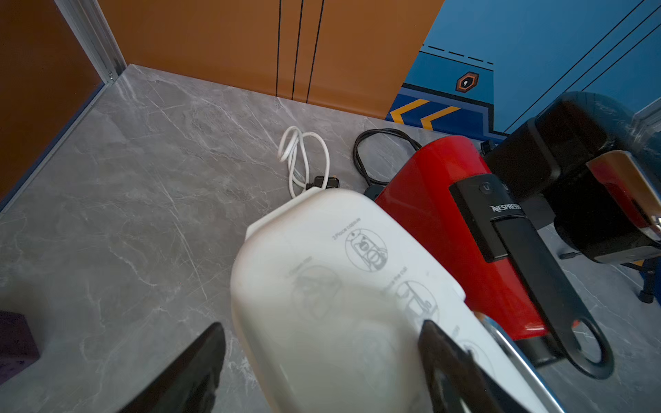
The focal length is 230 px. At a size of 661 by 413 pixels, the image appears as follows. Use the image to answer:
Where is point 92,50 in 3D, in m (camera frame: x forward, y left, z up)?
(0.441, 0.441, 0.273)

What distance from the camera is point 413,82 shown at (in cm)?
51.5

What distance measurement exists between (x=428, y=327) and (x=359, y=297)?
0.028 meters

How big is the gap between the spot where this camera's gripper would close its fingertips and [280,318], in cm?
1.9

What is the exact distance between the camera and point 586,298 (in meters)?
0.419

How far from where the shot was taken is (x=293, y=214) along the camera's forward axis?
118 mm

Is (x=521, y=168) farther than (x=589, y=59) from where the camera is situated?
No

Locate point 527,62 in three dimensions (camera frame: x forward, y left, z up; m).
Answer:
(0.472, -0.418, 0.268)

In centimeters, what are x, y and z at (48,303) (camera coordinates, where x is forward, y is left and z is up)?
(26.4, 31.4, -10.8)

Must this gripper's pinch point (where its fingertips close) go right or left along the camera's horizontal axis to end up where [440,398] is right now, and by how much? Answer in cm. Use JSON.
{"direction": "right", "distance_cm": 4.1}

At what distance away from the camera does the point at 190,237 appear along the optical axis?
332 millimetres

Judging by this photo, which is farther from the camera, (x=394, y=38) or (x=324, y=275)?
(x=394, y=38)

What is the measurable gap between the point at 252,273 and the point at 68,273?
337 mm

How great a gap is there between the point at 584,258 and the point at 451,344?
0.620m

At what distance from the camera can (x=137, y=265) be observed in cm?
30.1

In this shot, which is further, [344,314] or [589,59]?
[589,59]

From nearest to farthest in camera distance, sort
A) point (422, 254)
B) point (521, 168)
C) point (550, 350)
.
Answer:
point (422, 254) → point (550, 350) → point (521, 168)

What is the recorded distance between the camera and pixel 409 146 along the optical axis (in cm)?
52.7

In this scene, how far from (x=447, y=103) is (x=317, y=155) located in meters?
0.349

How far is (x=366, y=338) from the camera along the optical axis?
9.5 centimetres

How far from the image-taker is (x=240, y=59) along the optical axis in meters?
0.486

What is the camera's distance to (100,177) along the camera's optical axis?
0.348 m

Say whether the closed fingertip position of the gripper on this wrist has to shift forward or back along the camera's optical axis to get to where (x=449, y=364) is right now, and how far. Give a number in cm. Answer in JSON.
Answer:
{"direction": "back", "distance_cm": 2.0}

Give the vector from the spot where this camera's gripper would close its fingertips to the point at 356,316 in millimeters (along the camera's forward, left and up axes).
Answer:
(3, -14, 6)

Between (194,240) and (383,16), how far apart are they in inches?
18.68

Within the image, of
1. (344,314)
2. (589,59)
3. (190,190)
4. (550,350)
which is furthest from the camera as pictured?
(589,59)

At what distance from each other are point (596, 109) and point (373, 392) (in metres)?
0.369
